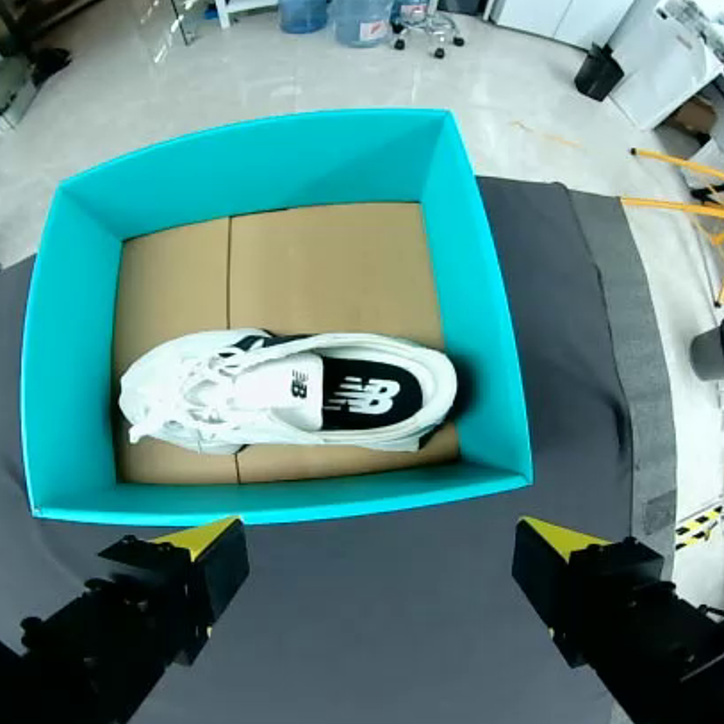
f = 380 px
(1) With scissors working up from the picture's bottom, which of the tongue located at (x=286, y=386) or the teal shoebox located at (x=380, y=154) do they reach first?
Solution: the tongue
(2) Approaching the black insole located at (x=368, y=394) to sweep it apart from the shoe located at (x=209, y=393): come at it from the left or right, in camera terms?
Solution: left
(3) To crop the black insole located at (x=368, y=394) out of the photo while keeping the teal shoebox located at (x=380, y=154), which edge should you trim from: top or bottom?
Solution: bottom
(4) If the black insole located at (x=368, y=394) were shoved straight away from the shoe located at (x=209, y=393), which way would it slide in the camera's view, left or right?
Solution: right
